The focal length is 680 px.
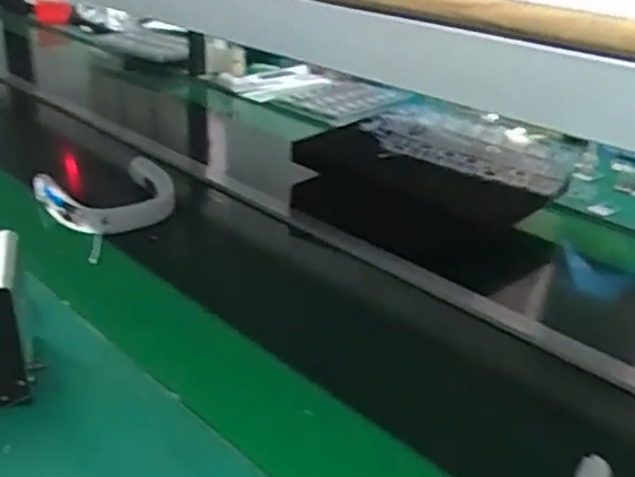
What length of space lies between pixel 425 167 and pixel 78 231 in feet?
2.05

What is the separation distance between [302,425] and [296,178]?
619 millimetres

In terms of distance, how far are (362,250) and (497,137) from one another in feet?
1.54

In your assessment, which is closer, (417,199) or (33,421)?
(33,421)

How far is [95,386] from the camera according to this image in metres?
0.75

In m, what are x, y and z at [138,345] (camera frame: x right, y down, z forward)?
(-0.244, 0.145, 0.927)

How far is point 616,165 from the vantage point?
1.54 meters

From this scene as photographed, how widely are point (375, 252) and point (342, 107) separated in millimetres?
740

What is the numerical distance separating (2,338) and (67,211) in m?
0.48

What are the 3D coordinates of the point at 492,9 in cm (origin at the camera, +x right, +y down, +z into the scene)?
(9.2, -12.0, 35.7)

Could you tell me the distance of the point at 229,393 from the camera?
838mm

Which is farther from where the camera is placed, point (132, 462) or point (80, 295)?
point (80, 295)

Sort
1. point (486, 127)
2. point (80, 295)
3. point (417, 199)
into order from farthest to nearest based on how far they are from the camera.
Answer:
point (486, 127) > point (417, 199) > point (80, 295)

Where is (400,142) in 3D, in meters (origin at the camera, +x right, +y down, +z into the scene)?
(0.158, -0.182, 1.298)

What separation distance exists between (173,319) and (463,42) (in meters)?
0.65

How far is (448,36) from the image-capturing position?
1.260ft

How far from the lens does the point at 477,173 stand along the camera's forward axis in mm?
1248

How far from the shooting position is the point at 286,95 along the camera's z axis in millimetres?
1832

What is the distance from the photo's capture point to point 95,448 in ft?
2.25

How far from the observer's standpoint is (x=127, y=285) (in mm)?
1000

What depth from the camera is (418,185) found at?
125.5 centimetres

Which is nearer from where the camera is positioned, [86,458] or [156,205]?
[86,458]

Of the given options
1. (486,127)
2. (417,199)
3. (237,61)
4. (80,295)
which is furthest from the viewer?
(237,61)
